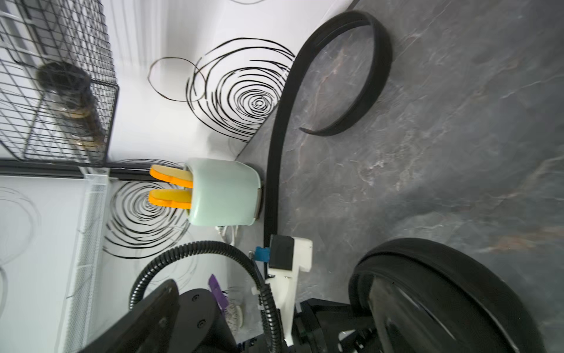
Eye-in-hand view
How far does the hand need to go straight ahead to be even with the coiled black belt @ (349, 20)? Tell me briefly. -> 30.2 centimetres along the approach axis.
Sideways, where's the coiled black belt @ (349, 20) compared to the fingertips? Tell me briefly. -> 10.4 centimetres to the right, roughly.
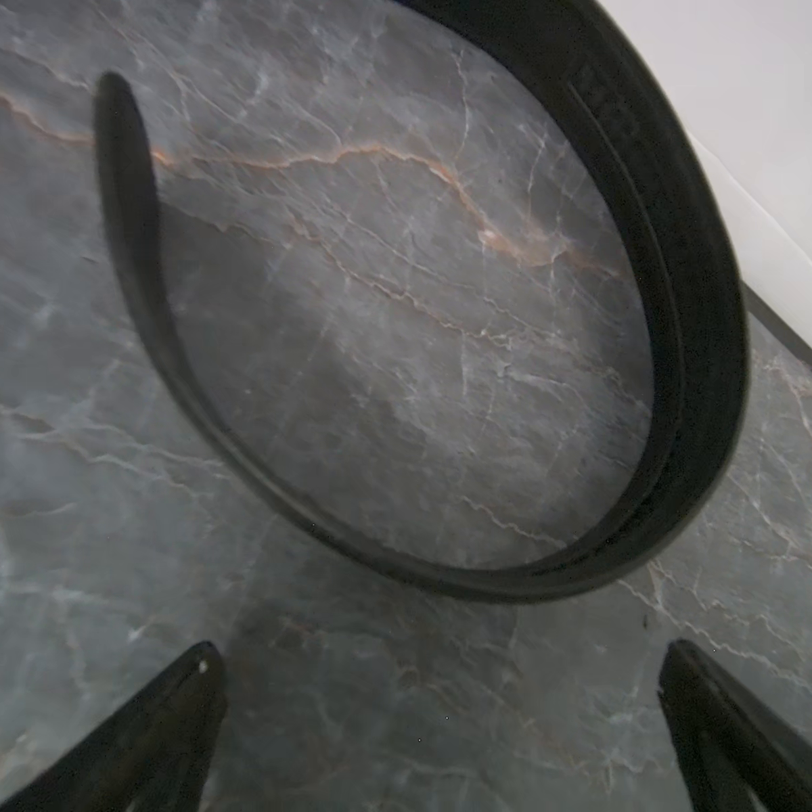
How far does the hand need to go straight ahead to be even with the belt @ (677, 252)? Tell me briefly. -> 10.3 centimetres along the approach axis.
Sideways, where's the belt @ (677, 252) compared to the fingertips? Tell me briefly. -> 7.8 centimetres to the right, roughly.
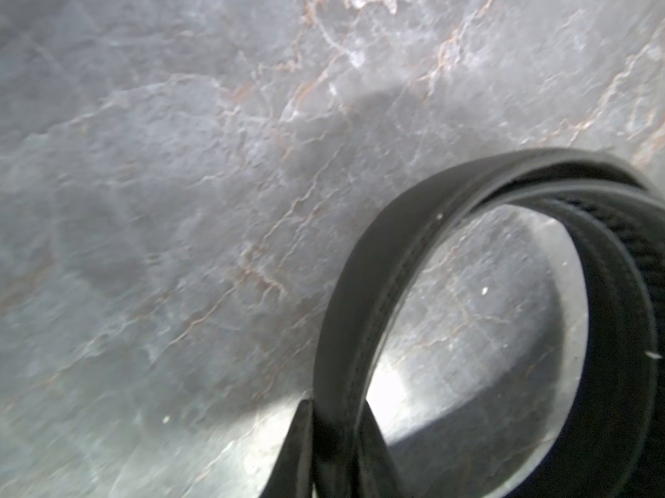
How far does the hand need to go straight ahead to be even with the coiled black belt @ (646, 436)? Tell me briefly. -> 1.7 centimetres along the approach axis.
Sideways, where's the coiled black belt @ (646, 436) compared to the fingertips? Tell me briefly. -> 14.8 centimetres to the right, roughly.
